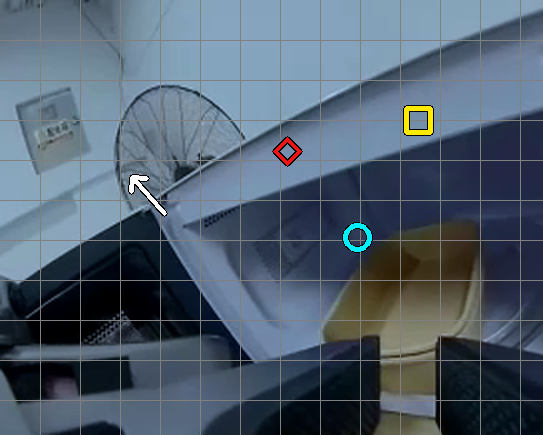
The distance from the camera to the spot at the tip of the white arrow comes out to 1.440 m.
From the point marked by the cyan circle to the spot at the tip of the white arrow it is 1.267 m.
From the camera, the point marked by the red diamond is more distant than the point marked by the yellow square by 0.053 m.
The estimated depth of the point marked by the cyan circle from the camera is 0.446 m.
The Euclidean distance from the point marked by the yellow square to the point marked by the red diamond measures 0.070 m.
